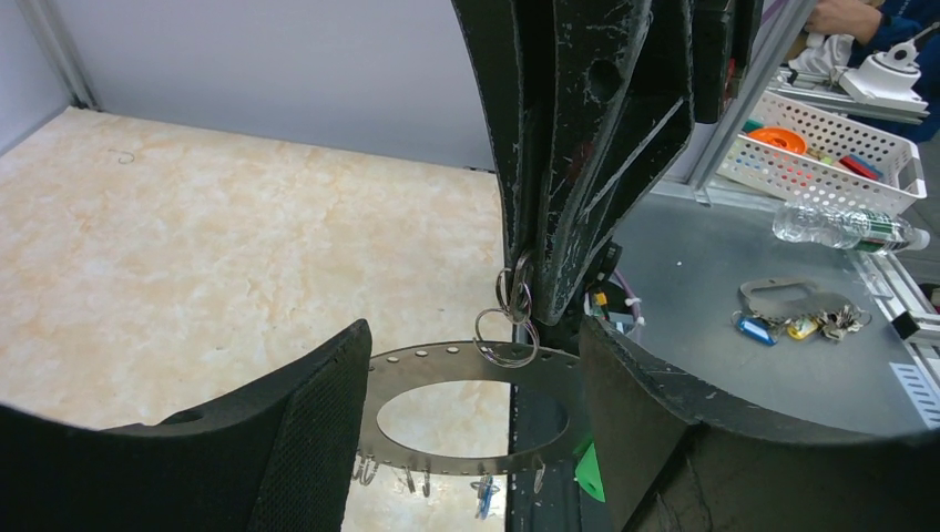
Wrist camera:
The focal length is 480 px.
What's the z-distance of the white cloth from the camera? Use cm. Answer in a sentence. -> It's 114.4 cm away.
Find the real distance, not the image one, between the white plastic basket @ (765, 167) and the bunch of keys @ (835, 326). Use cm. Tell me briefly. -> Close to 30.4 cm.
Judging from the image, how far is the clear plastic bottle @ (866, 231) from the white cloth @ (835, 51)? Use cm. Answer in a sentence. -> It's about 71.1 cm.
